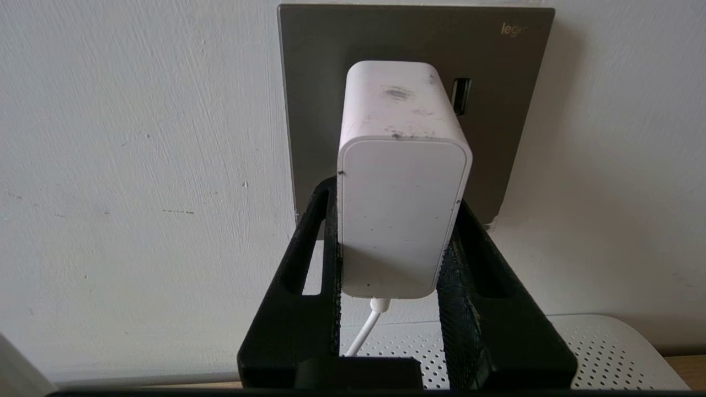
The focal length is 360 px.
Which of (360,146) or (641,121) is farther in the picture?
(641,121)

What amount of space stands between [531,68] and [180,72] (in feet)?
0.403

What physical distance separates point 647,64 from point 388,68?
10.4 cm

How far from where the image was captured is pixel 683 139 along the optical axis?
0.155 meters

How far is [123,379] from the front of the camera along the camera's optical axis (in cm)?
21.6

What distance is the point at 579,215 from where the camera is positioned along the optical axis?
17.1 cm

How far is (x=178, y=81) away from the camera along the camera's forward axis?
0.126 m

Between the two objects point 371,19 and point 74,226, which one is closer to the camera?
point 371,19

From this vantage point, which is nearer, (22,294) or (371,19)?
(371,19)

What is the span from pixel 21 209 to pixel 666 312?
0.346m

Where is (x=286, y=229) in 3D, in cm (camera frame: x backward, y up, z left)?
(-16.4, -1.2, 3.0)

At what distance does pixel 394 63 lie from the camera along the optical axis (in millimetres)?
116

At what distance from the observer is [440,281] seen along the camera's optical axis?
0.106 m

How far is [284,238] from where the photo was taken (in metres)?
0.167

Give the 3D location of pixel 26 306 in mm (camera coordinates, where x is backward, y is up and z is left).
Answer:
(-180, -52, 166)

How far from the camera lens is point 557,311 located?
0.209m

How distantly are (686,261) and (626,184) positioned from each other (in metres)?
0.078
